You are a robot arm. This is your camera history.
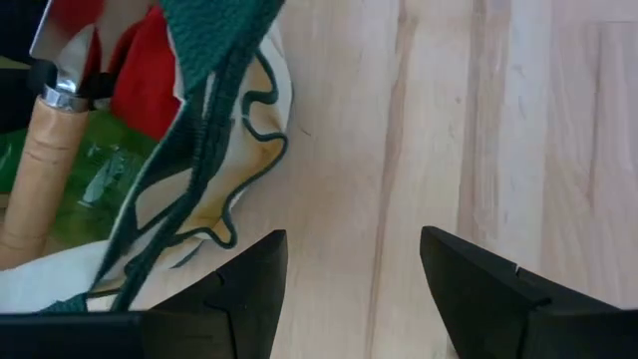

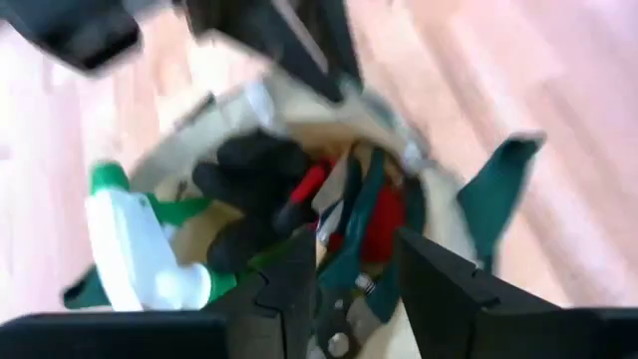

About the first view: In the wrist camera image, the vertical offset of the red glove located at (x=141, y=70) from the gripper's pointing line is 5 cm up.
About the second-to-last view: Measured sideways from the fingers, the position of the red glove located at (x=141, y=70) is 9 cm left.
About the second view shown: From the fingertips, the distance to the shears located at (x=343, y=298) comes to 9 cm.
